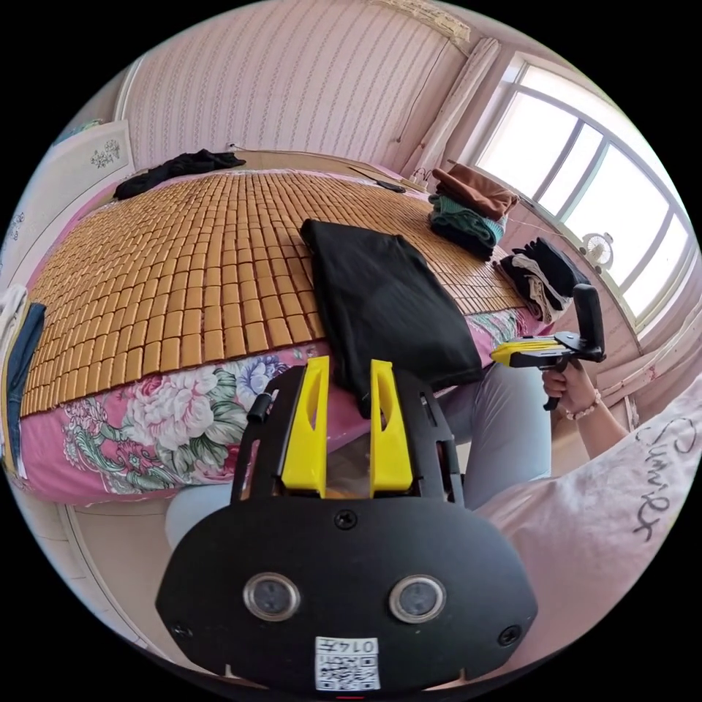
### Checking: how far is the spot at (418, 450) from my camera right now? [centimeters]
About 7.0 centimeters.

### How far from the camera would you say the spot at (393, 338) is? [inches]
About 10.1 inches.

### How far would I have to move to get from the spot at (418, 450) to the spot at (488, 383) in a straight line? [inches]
Around 18.7 inches.

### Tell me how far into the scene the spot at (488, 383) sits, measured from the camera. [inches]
17.1 inches.

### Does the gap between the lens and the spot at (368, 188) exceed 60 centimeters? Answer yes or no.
yes

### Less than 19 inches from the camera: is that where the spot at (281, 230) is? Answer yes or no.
yes

